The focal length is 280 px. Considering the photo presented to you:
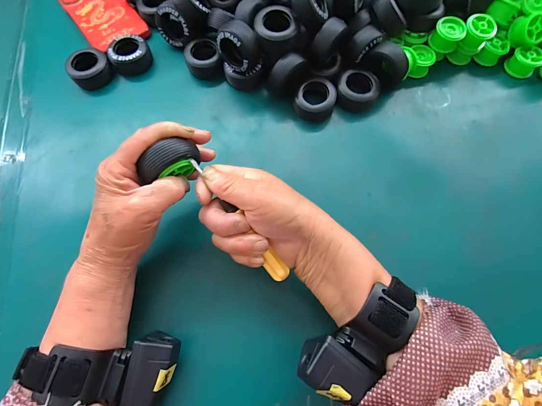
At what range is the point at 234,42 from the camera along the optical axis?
29.0 centimetres

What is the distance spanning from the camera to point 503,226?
29.6 cm

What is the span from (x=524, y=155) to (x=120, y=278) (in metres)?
0.439

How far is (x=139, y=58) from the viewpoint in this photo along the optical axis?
1.128ft

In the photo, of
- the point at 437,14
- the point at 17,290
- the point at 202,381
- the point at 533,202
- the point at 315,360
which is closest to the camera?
the point at 315,360

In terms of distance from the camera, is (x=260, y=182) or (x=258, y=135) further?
(x=258, y=135)

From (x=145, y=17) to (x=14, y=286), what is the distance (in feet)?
1.193

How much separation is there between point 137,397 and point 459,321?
0.795 ft

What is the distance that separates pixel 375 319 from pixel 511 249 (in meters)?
0.203

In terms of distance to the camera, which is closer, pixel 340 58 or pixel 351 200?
pixel 351 200

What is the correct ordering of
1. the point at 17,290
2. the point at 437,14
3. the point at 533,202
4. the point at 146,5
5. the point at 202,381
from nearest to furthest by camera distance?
1. the point at 202,381
2. the point at 17,290
3. the point at 533,202
4. the point at 437,14
5. the point at 146,5

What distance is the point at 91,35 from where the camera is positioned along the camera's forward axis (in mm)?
368

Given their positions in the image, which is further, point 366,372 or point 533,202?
point 533,202

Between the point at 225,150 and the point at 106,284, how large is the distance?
17.7 cm

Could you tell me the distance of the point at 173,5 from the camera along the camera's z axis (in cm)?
33.1

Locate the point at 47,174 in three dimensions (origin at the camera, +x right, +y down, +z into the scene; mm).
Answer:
(-249, -32, 311)

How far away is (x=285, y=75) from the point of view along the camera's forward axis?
0.304 m

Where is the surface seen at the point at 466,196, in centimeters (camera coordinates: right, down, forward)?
(21.5, -0.8, 30.8)

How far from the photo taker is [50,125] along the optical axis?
1.085 feet

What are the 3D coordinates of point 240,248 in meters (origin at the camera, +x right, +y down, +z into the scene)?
(-0.024, 0.035, 0.215)

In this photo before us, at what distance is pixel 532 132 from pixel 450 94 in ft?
0.340

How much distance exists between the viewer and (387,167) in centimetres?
31.1

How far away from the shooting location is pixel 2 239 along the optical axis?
28.6 cm
